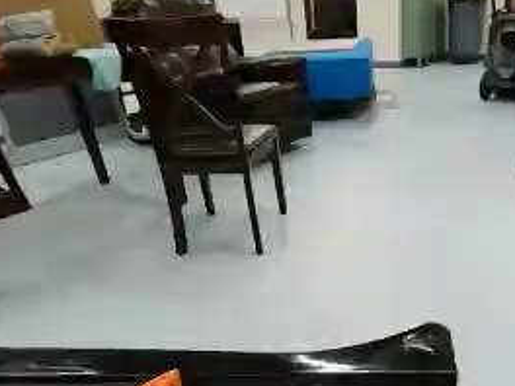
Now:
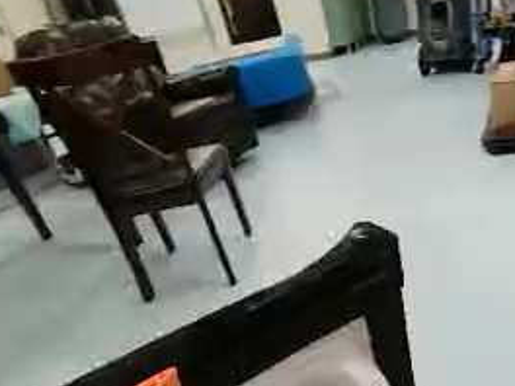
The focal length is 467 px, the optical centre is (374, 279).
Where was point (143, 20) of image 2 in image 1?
[231, 2]
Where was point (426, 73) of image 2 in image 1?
[485, 97]
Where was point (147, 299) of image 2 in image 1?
[179, 252]
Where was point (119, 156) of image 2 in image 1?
[182, 117]
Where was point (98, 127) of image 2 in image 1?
[169, 89]
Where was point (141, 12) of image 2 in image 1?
out of view
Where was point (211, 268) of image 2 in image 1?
[243, 236]
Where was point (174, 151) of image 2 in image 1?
[232, 123]
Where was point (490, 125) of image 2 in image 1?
out of view
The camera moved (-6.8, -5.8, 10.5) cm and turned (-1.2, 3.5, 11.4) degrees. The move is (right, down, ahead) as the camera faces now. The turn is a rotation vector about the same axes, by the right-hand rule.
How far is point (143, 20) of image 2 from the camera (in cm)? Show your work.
Same point in image 1: (231, 2)
Lens distortion: small
With the camera's turn undone = (231, 2) rotated by (1.2, -3.5, -11.4) degrees = (142, 20)
Shift in x = 142 − 143 = -1 px, too small to triangulate
Depth ≈ 603.7 cm
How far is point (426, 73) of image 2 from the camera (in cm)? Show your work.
Same point in image 1: (485, 97)
Lens distortion: small
With the camera's turn undone = (485, 97) rotated by (1.2, -3.5, -11.4) degrees = (417, 72)
Shift in x = 417 − 426 = -9 px, too small to triangulate
Depth ≈ 478.4 cm
